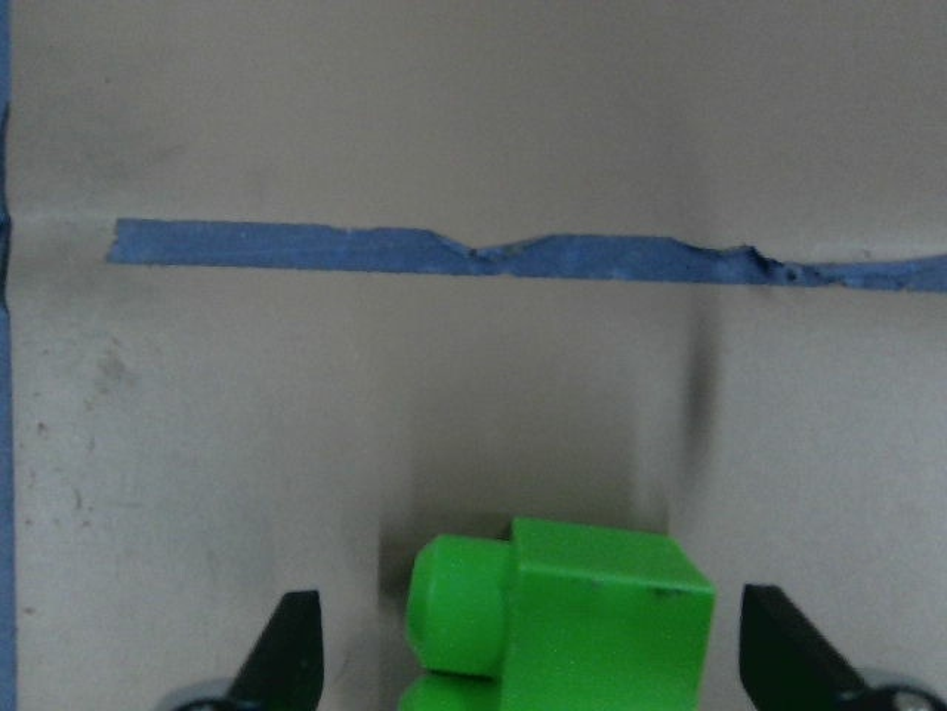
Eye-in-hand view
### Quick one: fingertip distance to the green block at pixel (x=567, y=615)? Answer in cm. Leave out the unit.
3.2

